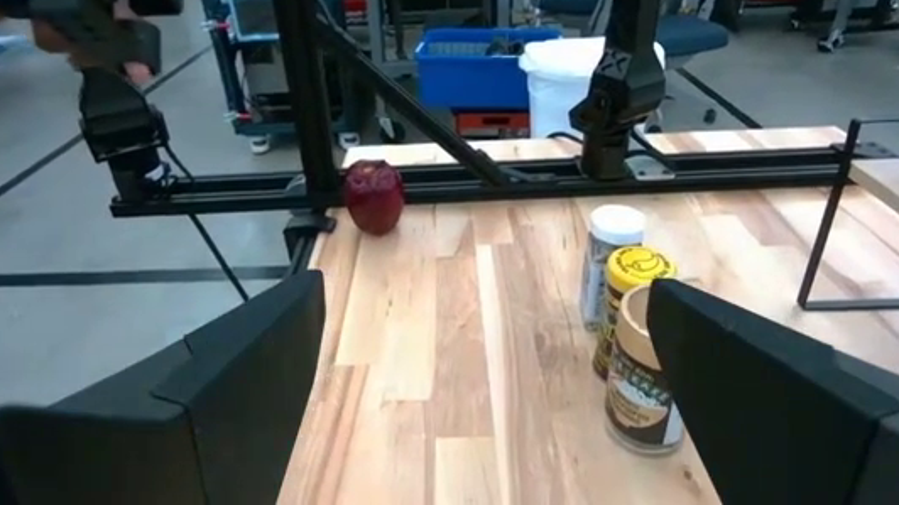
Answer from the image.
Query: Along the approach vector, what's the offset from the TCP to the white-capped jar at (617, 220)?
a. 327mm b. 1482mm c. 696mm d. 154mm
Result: a.
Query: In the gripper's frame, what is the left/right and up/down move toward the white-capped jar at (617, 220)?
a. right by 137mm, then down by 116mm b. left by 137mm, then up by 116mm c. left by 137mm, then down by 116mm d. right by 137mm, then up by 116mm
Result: a.
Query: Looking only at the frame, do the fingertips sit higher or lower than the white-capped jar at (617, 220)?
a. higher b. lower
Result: b.
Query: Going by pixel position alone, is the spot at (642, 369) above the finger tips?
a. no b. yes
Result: a.
